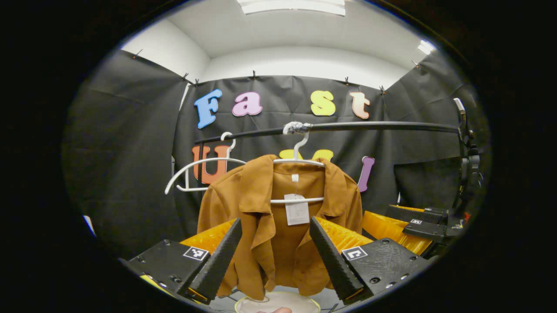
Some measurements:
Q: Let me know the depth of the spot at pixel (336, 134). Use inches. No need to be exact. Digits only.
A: 32
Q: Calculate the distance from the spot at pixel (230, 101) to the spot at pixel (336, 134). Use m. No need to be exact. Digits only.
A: 0.77
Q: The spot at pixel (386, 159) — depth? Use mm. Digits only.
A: 736
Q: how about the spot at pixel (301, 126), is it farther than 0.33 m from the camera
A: No
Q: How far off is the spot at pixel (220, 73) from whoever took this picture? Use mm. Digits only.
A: 1462
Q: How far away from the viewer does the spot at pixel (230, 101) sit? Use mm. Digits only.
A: 876
